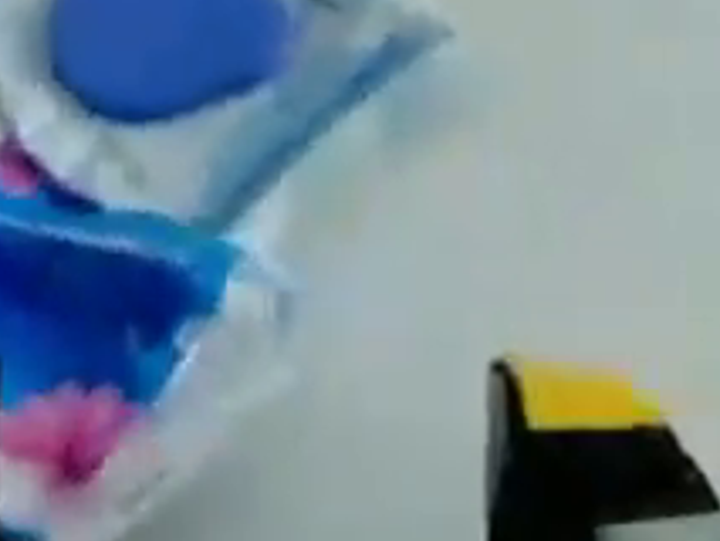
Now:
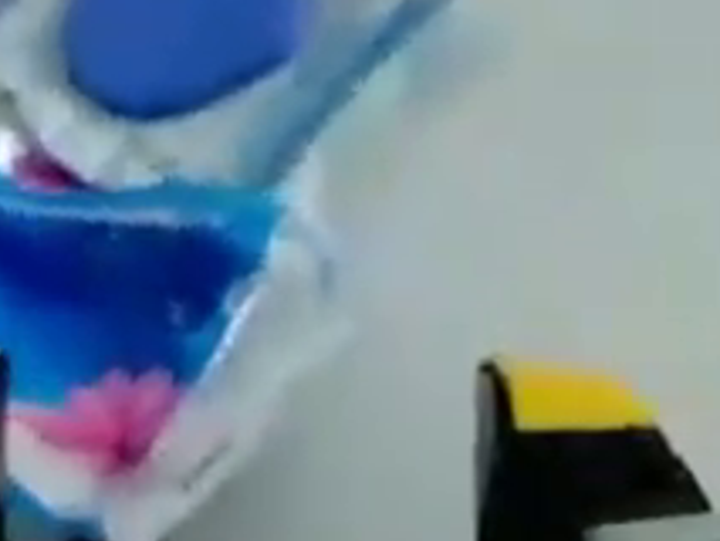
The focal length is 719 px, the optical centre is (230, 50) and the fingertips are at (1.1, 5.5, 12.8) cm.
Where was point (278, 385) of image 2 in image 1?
[225, 418]
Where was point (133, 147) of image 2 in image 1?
[107, 148]
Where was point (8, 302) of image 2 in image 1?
out of view
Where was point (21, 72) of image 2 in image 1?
[5, 56]
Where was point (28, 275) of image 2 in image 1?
out of view
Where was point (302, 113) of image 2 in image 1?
[279, 138]
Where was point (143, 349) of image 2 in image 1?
[99, 364]
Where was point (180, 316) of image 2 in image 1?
[136, 338]
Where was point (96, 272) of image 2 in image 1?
[59, 288]
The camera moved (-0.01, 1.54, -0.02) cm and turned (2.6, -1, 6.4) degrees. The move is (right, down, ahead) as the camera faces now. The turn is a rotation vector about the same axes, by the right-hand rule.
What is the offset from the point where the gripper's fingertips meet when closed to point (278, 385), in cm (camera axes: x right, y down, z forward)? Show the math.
In image 1: (225, 418)
Lens distortion: too large to triangulate
Estimated depth: about 13.0 cm
Right of the camera: about 0.9 cm
Down from the camera: about 6.6 cm
From the fingertips = (right, down, depth) - fingertips = (0.9, 6.6, 13.0) - (1.1, 5.5, 12.8) = (-0.2, 1.1, 0.2) cm
Between the fingers? maybe
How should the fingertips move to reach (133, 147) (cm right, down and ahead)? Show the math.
In image 1: (107, 148)
Lens distortion: small
Without the rotation = (107, 148) rotated by (-2.6, 1, -6.4) degrees = (133, 194)
Disparity in y = 194 - 147 = 47 px
Pixels from centre = 194 - 50 = 144 px
Depth = (focal length * move down - pixels from centre * move ahead) / disparity = (719 * 1.54 - 144 * (-0.02)) / 47 = (1107.26 - (-2.88)) / 47 = 1110.14 / 47 = 23.6 cm
Right of the camera = (x - centre x) * depth / focal length = (133 - 230) * 23.6 / 719 = -3.2 cm
Down from the camera = (y - centre y) * depth / focal length = (147 - 50) * 23.6 / 719 = 3.2 cm
From the fingertips = (right, down, depth) - fingertips = (-3.2, 3.2, 23.6) - (1.1, 5.5, 12.8) = (-4.3, -2.3, 10.8) cm
Between the fingers? no
